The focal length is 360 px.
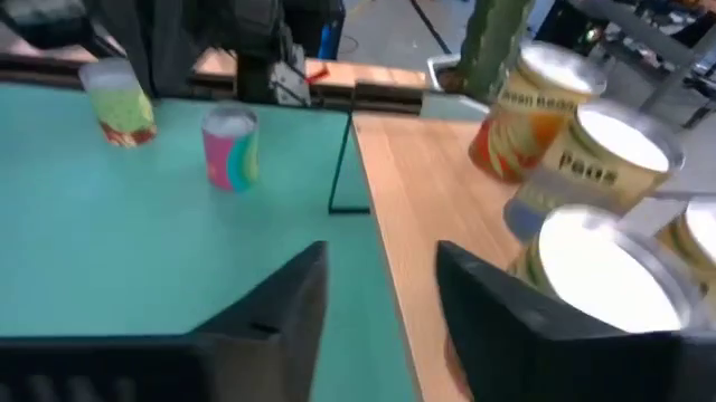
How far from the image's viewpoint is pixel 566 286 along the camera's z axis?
13.4cm

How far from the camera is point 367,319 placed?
36.8 centimetres

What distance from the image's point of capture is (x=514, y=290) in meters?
0.075

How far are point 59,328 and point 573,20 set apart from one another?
4.005 metres

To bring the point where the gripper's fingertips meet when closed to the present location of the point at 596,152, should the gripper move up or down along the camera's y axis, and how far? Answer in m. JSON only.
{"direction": "up", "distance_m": 0.046}

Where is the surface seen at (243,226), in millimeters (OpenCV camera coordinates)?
(-128, 32, 416)

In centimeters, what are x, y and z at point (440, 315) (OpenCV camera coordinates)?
(5.2, 7.2, 22.4)

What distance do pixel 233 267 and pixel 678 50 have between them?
3.580m

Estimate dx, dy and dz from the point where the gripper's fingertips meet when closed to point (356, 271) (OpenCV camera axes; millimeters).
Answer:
(-10, 63, 295)

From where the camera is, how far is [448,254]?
97 millimetres

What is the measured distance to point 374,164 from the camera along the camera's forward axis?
308 mm

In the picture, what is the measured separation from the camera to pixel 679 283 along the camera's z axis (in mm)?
144

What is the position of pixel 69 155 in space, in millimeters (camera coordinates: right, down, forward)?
(-342, -51, 433)

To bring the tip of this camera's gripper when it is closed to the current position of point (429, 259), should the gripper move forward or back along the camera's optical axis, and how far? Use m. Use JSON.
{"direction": "forward", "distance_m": 0.142}

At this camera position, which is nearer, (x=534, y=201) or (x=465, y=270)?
(x=465, y=270)

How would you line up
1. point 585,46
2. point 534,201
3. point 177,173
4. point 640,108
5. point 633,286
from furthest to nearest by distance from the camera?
point 585,46 → point 640,108 → point 177,173 → point 534,201 → point 633,286

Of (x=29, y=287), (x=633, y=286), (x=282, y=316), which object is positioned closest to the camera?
(x=282, y=316)

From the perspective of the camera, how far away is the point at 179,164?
45.8 centimetres

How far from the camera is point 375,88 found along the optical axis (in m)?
0.646

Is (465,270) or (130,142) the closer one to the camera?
(465,270)

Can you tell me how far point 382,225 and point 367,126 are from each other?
11.6 cm

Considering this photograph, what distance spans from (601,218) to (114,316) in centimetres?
37.4

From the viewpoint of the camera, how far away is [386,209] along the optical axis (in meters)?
0.276

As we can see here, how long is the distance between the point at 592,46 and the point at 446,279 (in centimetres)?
407.6

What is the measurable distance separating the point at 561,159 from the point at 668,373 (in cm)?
23.3

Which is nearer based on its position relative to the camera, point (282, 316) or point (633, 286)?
point (282, 316)

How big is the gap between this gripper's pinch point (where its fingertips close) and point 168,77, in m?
0.144
